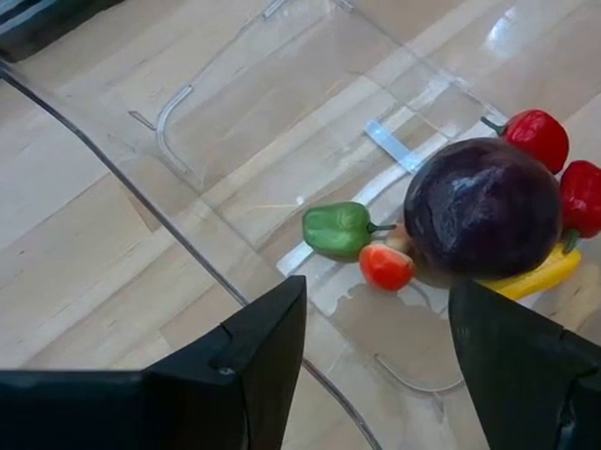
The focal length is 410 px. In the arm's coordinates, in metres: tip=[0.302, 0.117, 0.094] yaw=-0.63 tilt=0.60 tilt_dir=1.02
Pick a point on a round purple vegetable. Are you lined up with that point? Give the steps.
Round purple vegetable: at (483, 205)
Going straight down, the gripper lands at: (370, 314)
Error right in the picture ≈ 0.046 m
Error up in the picture ≈ 0.041 m
Picture right, in the arm's axes = (cos(yaw), sin(yaw)) = (cos(-0.63), sin(-0.63)) = (0.808, -0.589)
Picture up, in the arm's axes = (-sin(yaw), cos(yaw)) = (0.589, 0.808)
Move = error right × picture right + error up × picture up = 0.046 × (0.808, -0.589) + 0.041 × (0.589, 0.808) = (0.061, 0.006) m
New position = tip + move = (0.302, 0.117) + (0.061, 0.006) = (0.363, 0.123) m
Length of the move = √(0.061² + 0.006²) = 0.061 m
Lined up (within 0.02 m)? 0.061 ≥ 0.02, so no
